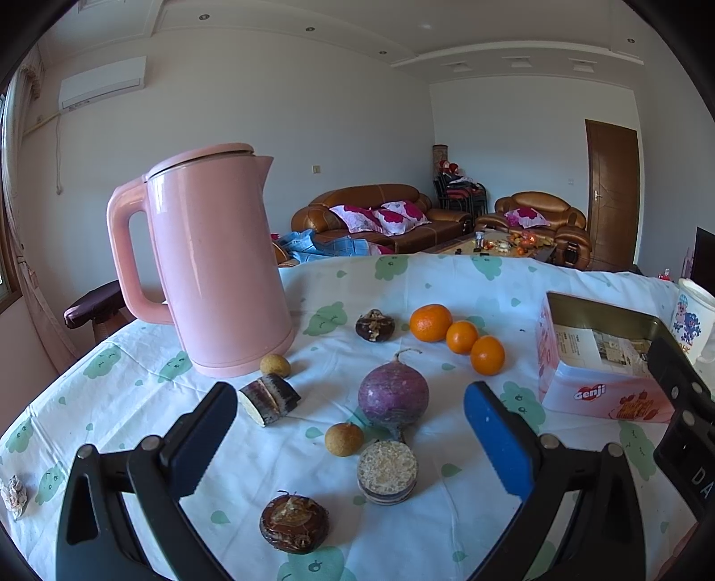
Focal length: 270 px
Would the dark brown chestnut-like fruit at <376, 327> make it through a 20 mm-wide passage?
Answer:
No.
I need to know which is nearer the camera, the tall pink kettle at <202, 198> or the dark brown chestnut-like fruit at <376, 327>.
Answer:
tall pink kettle
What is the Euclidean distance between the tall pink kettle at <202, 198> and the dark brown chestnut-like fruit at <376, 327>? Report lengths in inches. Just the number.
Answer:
8.5
